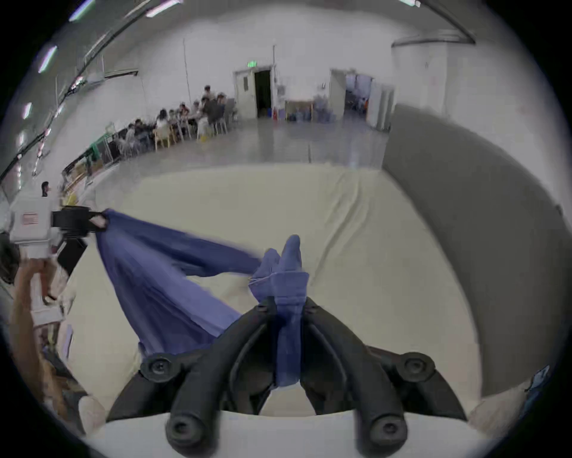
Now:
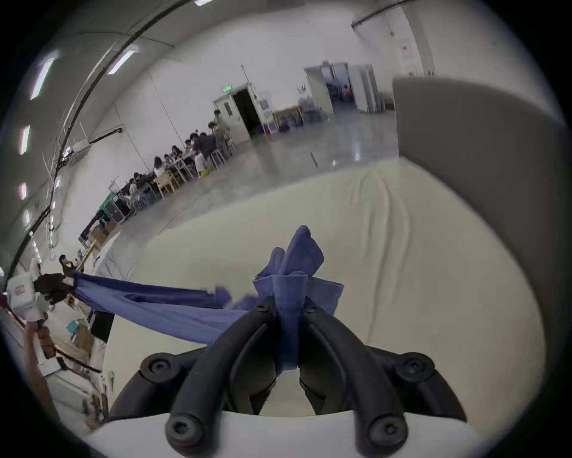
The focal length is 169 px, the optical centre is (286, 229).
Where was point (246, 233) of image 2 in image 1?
[239, 189]
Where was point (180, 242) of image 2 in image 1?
[176, 186]
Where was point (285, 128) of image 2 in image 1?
[293, 119]
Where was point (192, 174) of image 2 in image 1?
[191, 136]
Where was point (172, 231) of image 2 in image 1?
[168, 176]
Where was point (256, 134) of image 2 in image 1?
[264, 116]
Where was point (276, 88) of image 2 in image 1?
[297, 79]
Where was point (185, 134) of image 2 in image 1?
[196, 95]
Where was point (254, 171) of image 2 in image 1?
[252, 148]
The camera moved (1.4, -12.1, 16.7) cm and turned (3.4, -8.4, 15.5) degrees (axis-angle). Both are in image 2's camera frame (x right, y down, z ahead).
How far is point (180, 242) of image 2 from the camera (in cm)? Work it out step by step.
In image 1: (176, 186)
Lens distortion: too large to triangulate
Depth by eye ≈ 89.4 cm
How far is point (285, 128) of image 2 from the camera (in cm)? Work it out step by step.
In image 1: (293, 119)
Lens distortion: too large to triangulate
Depth by eye ≈ 517.7 cm
